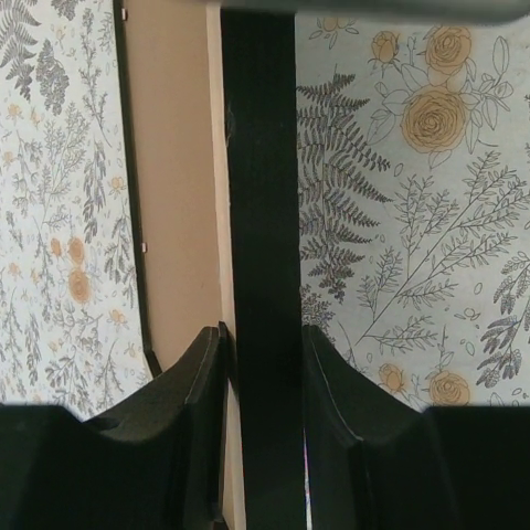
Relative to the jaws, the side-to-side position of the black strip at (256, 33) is 0.2 centimetres left.
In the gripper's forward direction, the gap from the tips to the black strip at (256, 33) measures 3.3 centimetres.
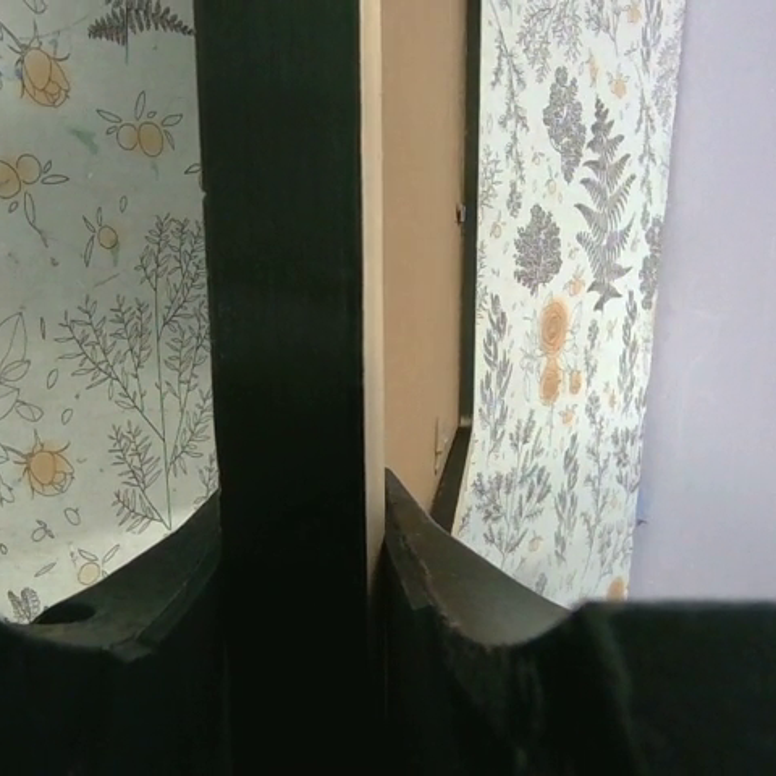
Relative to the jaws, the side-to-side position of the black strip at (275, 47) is 0.4 centimetres left.
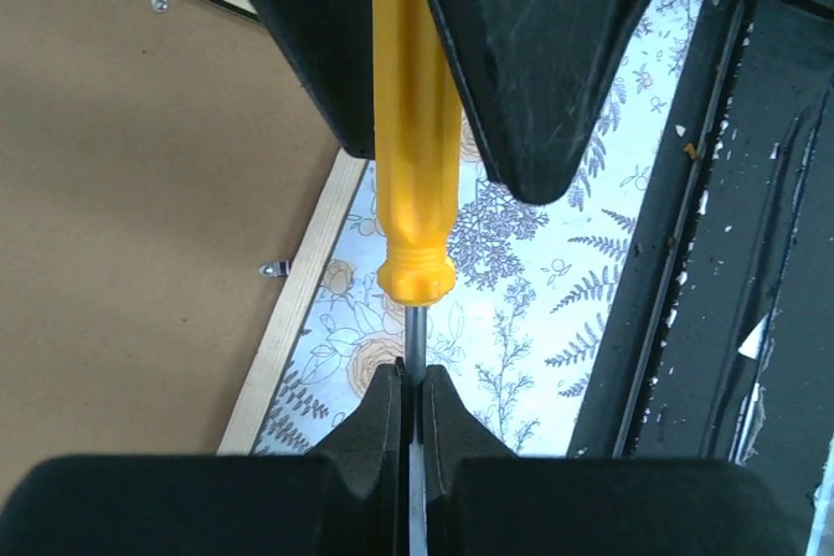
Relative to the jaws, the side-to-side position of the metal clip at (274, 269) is 7.6 centimetres left.
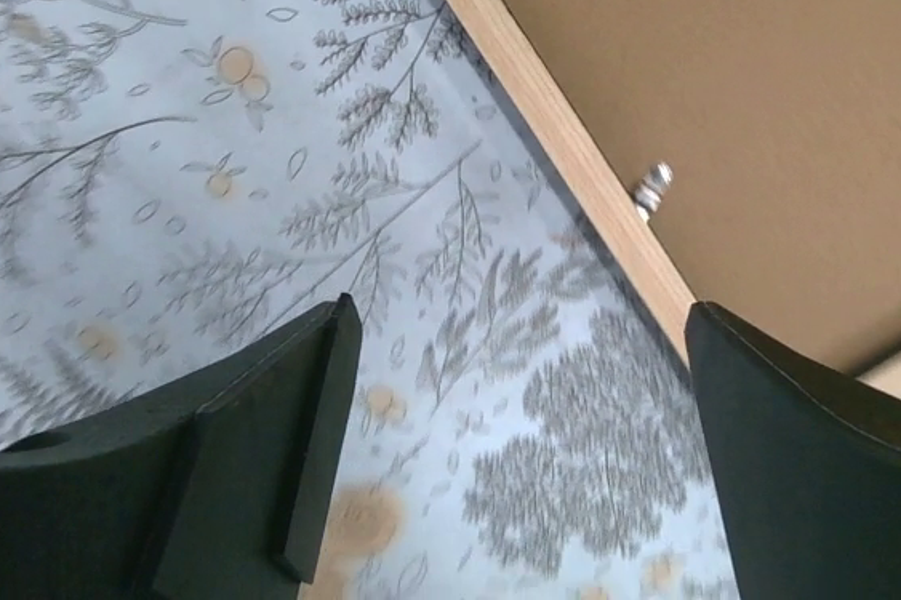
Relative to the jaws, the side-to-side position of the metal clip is 4.4 centimetres right.
